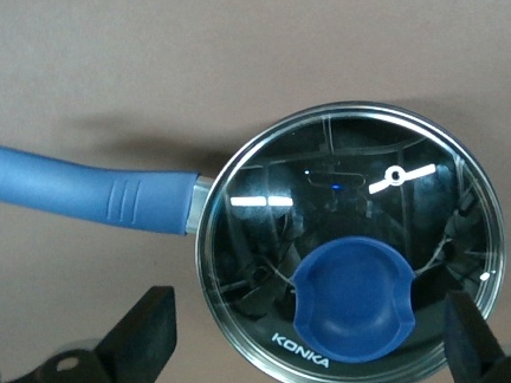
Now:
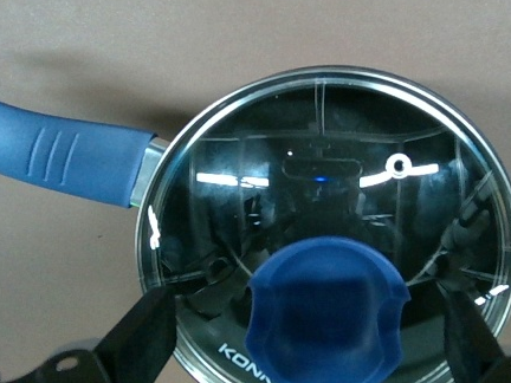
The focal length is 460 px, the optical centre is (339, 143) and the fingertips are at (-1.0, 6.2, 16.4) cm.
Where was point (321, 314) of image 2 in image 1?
[349, 296]
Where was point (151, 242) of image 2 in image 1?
[209, 260]
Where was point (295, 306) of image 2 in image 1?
[328, 293]
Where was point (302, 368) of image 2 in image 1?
[339, 341]
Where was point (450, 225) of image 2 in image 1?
[451, 215]
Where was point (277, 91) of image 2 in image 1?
[292, 129]
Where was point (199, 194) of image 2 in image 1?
[242, 217]
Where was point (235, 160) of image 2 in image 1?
[262, 183]
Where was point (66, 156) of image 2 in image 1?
[134, 200]
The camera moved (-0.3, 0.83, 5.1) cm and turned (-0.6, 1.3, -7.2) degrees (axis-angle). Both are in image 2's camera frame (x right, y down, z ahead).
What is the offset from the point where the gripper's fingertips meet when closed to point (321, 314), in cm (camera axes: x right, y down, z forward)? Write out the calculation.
Match in image 1: (349, 296)
Lens distortion: small
Without the rotation = (349, 296) rotated by (0.6, -1.3, 7.2) degrees = (320, 290)
Shift in y = 290 - 314 = -24 px
Pixels from centre = 290 - 143 = 147 px
Depth = (focal length * move down - pixels from centre * move ahead) / shift = (460 * 0.83 - 147 * 5.1) / (-24) = (381.8 - 749.7) / (-24) = -367.9 / (-24) = 15.3 cm
Right of the camera = (x - centre x) * depth / focal length = (321 - 339) * 15.3 / 460 = -0.6 cm
Down from the camera = (y - centre y) * depth / focal length = (314 - 143) * 15.3 / 460 = 5.7 cm
From the fingertips = (right, down, depth) - fingertips = (-0.6, 5.7, 15.3) - (-1.0, 6.2, 16.4) = (0.4, -0.5, -1.1) cm
Between the fingers? yes
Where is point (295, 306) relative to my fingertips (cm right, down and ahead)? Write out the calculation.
Match in image 1: (328, 293)
Lens distortion: small
Without the rotation = (328, 293) rotated by (0.6, -1.3, 7.2) degrees = (299, 285)
Shift in y = 285 - 306 = -21 px
Pixels from centre = 285 - 143 = 142 px
Depth = (focal length * move down - pixels from centre * move ahead) / shift = (460 * 0.83 - 142 * 5.1) / (-21) = (381.8 - 724.2) / (-21) = -342.4 / (-21) = 16.3 cm
Right of the camera = (x - centre x) * depth / focal length = (295 - 339) * 16.3 / 460 = -1.6 cm
Down from the camera = (y - centre y) * depth / focal length = (306 - 143) * 16.3 / 460 = 5.8 cm
From the fingertips = (right, down, depth) - fingertips = (-1.6, 5.8, 16.3) - (-1.0, 6.2, 16.4) = (-0.6, -0.4, -0.1) cm
Between the fingers? yes
